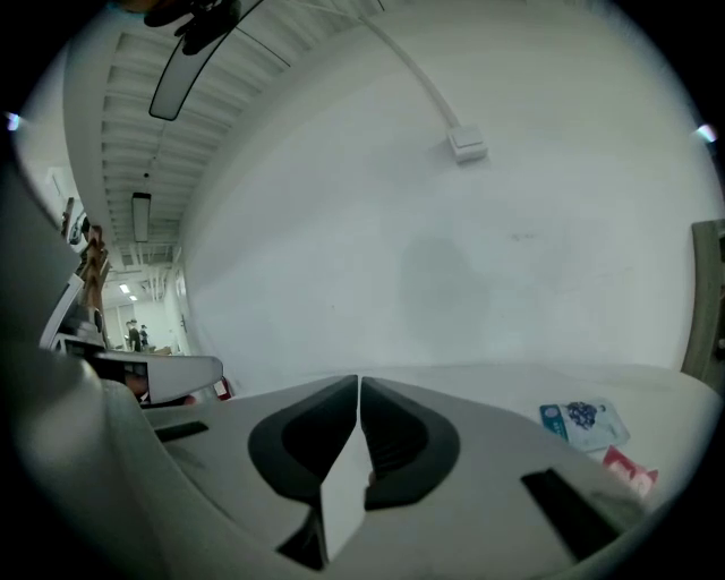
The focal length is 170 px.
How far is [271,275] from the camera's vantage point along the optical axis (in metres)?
0.704

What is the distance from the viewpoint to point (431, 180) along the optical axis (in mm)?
383

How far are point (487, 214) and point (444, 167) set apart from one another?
167mm

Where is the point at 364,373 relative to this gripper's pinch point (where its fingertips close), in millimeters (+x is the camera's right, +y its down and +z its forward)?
(14, 209, 398)

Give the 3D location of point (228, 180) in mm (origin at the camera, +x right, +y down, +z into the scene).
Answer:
(-910, -747, 856)

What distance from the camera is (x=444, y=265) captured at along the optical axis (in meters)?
0.404

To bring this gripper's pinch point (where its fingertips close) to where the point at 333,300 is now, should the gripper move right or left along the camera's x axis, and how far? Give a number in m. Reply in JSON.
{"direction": "left", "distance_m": 0.089}

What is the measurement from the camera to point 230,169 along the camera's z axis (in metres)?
0.839

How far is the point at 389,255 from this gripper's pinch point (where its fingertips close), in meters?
0.397

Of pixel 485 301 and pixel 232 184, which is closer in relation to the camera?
pixel 485 301

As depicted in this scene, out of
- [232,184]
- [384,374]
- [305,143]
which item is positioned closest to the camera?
[384,374]

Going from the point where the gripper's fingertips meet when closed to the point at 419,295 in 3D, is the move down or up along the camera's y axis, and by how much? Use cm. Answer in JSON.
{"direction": "up", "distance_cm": 4.0}

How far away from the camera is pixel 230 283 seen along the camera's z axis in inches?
35.84

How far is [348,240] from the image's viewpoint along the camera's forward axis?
51.6cm

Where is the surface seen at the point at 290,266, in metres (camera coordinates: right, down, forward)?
(-0.285, -0.094, 0.642)

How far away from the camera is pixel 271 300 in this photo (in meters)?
0.723

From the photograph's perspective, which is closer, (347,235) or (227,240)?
(347,235)

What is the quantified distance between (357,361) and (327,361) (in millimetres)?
130

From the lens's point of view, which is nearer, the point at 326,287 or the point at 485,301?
the point at 485,301

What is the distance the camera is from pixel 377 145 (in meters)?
0.426

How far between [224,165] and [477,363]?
181.3cm

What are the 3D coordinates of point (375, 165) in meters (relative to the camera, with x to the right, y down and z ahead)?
(0.040, -0.373, 0.441)

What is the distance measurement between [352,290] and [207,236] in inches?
55.46

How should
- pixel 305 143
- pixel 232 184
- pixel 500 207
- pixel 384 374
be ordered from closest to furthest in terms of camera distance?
pixel 500 207
pixel 384 374
pixel 305 143
pixel 232 184

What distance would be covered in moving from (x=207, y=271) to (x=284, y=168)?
1121 millimetres

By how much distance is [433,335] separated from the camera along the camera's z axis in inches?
17.19

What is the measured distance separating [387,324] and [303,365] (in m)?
0.439
